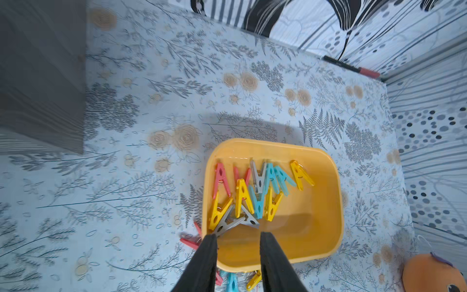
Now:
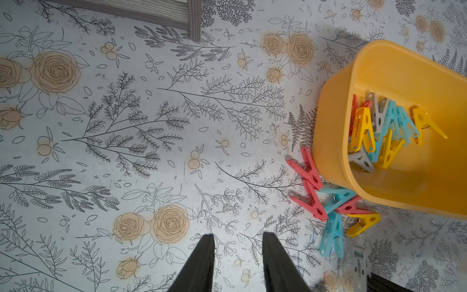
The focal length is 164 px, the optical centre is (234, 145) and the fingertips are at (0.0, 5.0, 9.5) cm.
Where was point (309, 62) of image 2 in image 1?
[195, 146]
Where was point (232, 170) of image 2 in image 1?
[125, 263]
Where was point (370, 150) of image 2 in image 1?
[252, 211]
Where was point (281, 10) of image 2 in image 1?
[165, 110]
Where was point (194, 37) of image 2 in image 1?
[77, 151]
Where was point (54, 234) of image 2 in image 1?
out of view
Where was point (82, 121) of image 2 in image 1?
out of view
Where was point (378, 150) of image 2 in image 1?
[262, 207]
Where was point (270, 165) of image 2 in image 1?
[164, 246]
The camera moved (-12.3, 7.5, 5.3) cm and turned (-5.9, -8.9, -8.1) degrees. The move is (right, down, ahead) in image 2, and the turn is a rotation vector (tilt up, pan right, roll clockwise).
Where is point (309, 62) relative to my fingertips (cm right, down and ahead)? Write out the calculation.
Match in image 1: (195, 146)
Lens distortion: small
Corrected for the turn = (195, 146) rotated by (5.9, 8.9, 8.1) degrees = (222, 126)
Disparity in x = 222 - 309 = -87 px
Pixels from centre = 222 - 234 = -12 px
Depth = (focal length * move right - pixels from centre * move ahead) / disparity = (164 * (-12.3) - (-12) * 5.3) / (-87) = (-2017.2 - (-63.6)) / (-87) = -1953.6 / (-87) = 22.5 cm
Right of the camera ~ 10.2 cm
Down from the camera ~ -10.7 cm
From the fingertips = (right, down, depth) - fingertips = (10.2, -10.7, 22.5) - (0.0, 5.0, 9.5) = (10.2, -15.7, 13.0) cm
Is that point where the fingertips would close? no
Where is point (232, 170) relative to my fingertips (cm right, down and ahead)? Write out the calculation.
Match in image 1: (125, 263)
Lens distortion: small
Corrected for the turn = (125, 263) rotated by (5.9, 8.9, 8.1) degrees = (152, 218)
Disparity in x = 152 - 232 = -80 px
Pixels from centre = 152 - 234 = -82 px
Depth = (focal length * move right - pixels from centre * move ahead) / disparity = (164 * (-12.3) - (-82) * 5.3) / (-80) = (-2017.2 - (-434.6)) / (-80) = -1582.6 / (-80) = 19.8 cm
Right of the camera ~ -0.2 cm
Down from the camera ~ 2.8 cm
From the fingertips = (right, down, depth) - fingertips = (-0.2, 2.8, 19.8) - (0.0, 5.0, 9.5) = (-0.2, -2.2, 10.3) cm
Is that point where the fingertips would close? no
